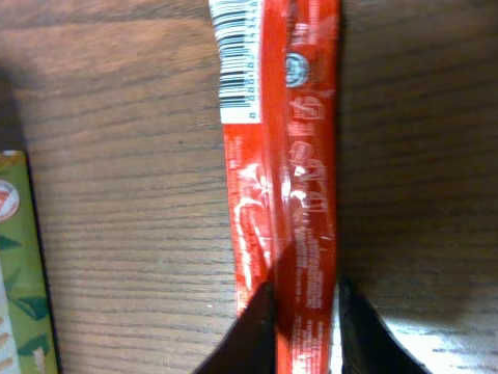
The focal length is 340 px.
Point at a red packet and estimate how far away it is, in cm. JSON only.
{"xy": [276, 34], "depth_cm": 8.1}
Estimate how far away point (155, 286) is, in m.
0.12
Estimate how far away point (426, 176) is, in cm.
8.6
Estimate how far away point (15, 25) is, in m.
0.12
